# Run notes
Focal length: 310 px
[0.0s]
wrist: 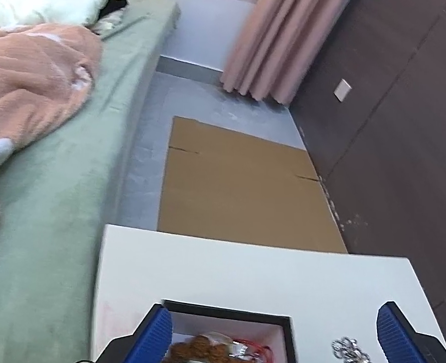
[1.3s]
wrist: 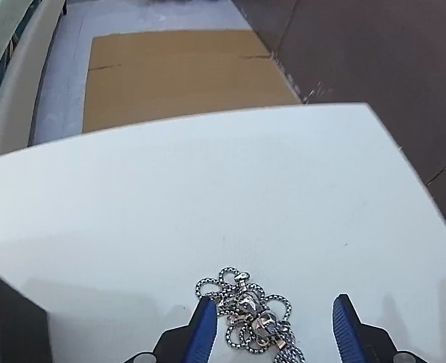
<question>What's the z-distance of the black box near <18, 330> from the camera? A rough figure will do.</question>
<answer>The distance between the lens and the black box near <18, 330> is 9 cm.</answer>
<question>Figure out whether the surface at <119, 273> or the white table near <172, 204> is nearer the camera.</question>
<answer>The white table near <172, 204> and the surface at <119, 273> differ in depth, and the closer of them is the surface at <119, 273>.</answer>
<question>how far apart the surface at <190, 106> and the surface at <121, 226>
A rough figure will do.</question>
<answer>The distance of the surface at <190, 106> from the surface at <121, 226> is about 77 cm.</answer>
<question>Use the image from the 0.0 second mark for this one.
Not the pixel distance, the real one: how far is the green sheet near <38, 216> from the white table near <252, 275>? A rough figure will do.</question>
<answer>From the green sheet near <38, 216> to the white table near <252, 275> it is 24 cm.</answer>
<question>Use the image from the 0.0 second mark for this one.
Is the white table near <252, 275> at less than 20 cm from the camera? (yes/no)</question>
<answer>No.</answer>
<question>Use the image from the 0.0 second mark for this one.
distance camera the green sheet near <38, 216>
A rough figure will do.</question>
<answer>Measured from the camera, the green sheet near <38, 216> is 29 cm away.</answer>
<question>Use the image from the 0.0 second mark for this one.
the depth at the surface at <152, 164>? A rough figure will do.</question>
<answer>The camera is separated from the surface at <152, 164> by 110 cm.</answer>
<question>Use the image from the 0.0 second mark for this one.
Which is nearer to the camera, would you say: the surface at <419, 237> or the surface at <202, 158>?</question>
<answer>Of the surface at <419, 237> and the surface at <202, 158>, the one in front from the camera's view is the surface at <419, 237>.</answer>
